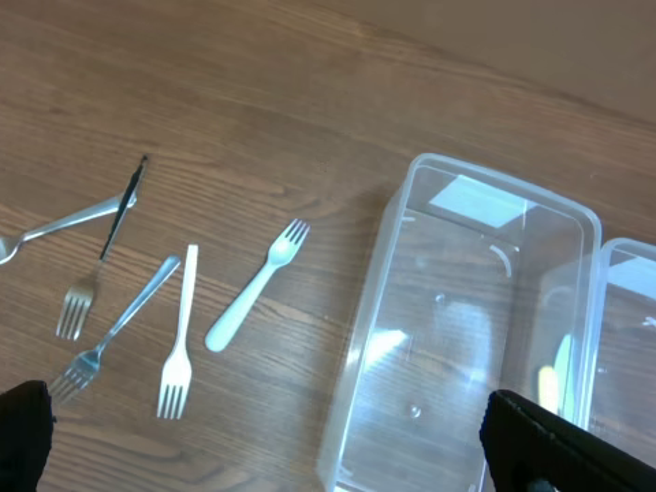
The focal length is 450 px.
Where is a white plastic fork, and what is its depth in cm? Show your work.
Location: (178, 366)
Endpoints: (169, 419), (198, 248)
Size in pixels = √((198 − 169)² + (419 − 248)²) = 173 px
Real size ≈ 16.7 cm
Depth = focal length × real size / size in pixels = 450 × 16.7 / 173 = 43.4 cm
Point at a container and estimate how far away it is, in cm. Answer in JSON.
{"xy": [473, 327], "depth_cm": 46.7}
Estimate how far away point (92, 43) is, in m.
0.515
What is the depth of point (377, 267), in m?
0.419
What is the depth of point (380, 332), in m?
0.455
